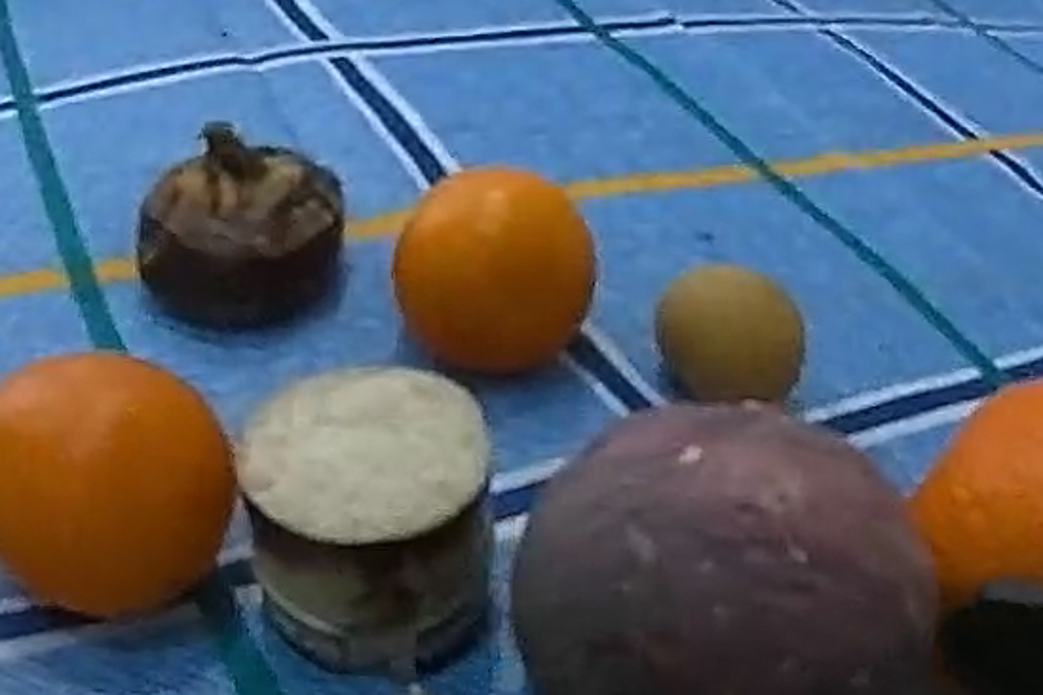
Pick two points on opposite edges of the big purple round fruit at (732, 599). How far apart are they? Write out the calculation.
True span ≈ 4.9 cm
Opposite edges: (511, 577), (940, 621)
Span in the image = √((940 - 511)² + (621 - 577)²) = 431 px
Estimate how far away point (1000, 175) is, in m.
0.27
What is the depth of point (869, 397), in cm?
20.3
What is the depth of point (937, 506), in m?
0.14
